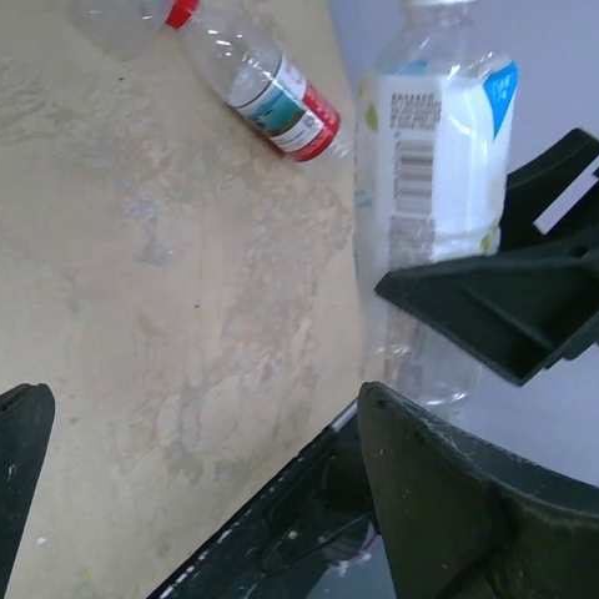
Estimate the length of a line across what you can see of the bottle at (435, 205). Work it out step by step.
True span: about 6.4 cm
Endpoints: (356, 197), (500, 213)
Span in the image = sqrt((500 - 356)^2 + (213 - 197)^2) = 145 px
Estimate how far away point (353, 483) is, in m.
0.526
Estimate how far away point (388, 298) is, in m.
0.249
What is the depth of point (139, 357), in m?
0.430
